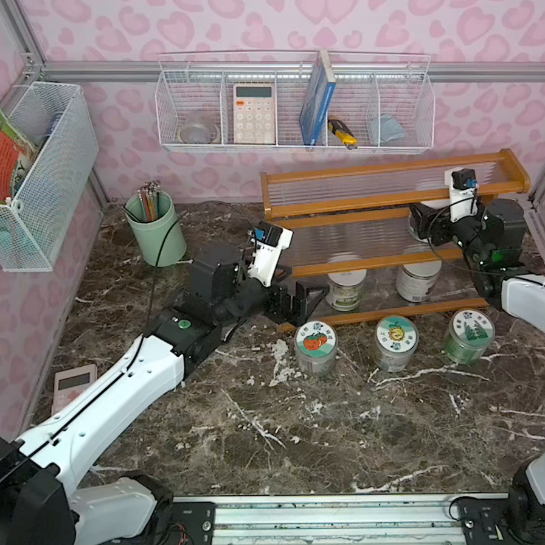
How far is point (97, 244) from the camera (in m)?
1.161
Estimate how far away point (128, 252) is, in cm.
113.3
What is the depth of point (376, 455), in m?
0.824
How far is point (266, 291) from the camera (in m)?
0.680
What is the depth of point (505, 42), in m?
0.950
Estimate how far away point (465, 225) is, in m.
0.810
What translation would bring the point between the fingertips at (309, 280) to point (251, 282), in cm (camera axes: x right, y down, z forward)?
-8.9, -0.4, -8.2
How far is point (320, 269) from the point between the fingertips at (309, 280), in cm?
12.1
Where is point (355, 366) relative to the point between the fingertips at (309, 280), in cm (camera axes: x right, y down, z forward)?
9.9, 19.2, 16.6
